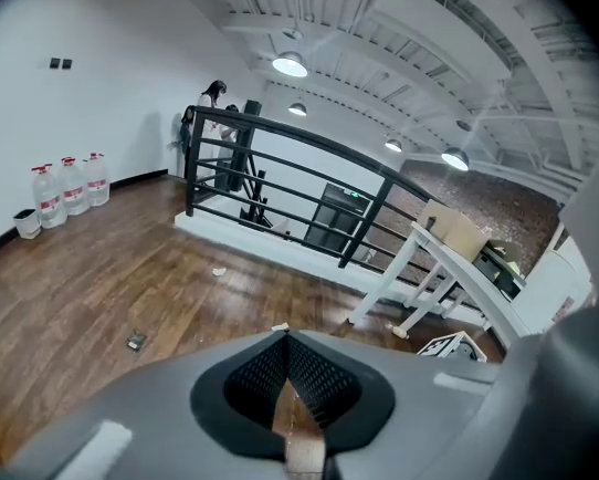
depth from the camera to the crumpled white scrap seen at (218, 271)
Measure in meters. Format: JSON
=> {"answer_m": 1.03}
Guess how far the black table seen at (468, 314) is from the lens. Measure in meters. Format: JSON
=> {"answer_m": null}
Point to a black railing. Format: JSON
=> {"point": [294, 178]}
